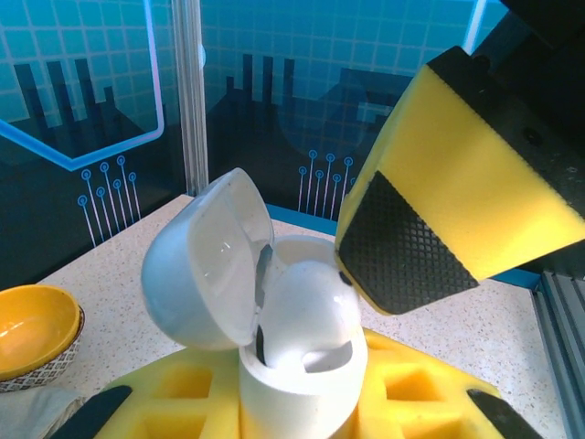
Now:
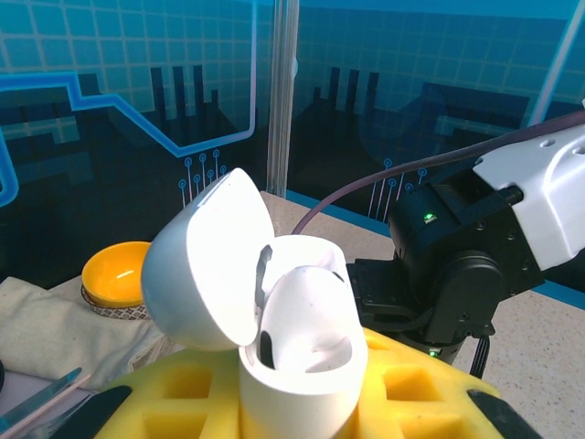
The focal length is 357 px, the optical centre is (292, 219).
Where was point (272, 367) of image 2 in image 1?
moved
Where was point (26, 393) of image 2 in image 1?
out of view
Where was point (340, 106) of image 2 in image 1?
[257, 97]
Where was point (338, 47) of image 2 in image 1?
[248, 31]
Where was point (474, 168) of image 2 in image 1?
moved
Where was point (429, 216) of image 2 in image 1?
moved
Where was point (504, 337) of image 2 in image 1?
[442, 326]
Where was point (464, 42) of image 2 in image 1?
[378, 25]
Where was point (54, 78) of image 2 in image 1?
out of view
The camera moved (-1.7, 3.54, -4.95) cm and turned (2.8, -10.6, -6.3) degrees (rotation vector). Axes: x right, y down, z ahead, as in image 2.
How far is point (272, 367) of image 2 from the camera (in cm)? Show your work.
Match in image 1: it moved, so can't triangulate
Estimated depth ≈ 5.5 cm
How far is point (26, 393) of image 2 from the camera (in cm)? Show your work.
Match in image 1: out of view, so can't triangulate
Estimated depth ≈ 37.2 cm
